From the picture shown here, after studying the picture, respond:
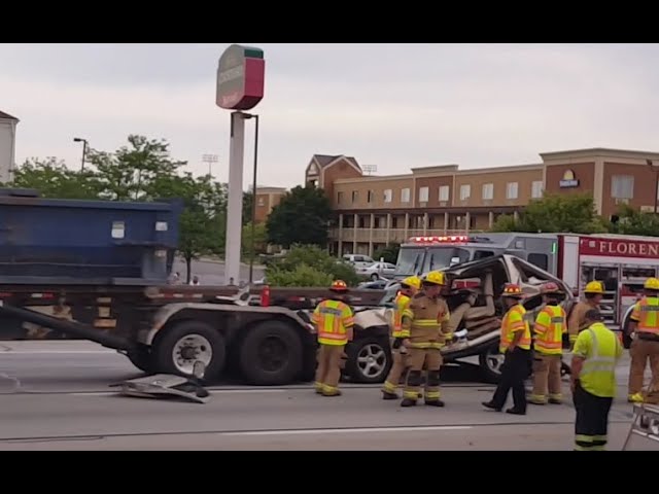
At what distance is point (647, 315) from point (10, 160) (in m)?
58.0

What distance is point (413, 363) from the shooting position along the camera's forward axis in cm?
1202

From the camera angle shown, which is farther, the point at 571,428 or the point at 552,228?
the point at 552,228

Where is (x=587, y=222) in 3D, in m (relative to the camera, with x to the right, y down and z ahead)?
(12.49, -1.17, 46.53)

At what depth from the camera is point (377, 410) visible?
1161cm

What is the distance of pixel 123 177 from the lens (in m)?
35.4

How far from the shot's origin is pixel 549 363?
12641 millimetres

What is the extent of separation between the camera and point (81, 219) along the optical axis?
41.2 feet

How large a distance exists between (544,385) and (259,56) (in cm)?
1544

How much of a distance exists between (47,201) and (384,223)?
65181mm

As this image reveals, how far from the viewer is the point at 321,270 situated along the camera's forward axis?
31.6 meters

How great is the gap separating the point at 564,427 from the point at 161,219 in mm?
5849

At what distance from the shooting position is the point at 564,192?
58.4m

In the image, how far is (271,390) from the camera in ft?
42.4

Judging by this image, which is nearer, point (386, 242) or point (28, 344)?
point (28, 344)

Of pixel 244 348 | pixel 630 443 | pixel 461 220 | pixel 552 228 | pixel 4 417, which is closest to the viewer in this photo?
pixel 630 443

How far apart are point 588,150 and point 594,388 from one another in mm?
51915

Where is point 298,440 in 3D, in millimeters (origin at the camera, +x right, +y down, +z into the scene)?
(-311, 1922, 9516)

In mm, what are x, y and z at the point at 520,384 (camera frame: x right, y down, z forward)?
(2302, 1657, 11578)

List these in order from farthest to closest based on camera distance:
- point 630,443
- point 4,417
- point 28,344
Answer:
point 28,344 > point 4,417 > point 630,443

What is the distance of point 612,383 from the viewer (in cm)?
824

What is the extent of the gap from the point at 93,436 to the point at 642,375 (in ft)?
23.7
